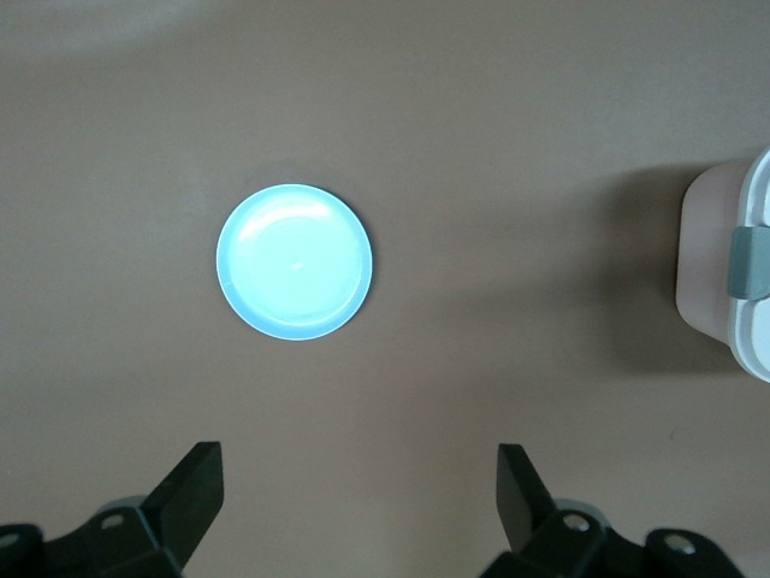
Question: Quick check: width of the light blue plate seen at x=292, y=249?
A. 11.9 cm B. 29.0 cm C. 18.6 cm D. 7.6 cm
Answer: C

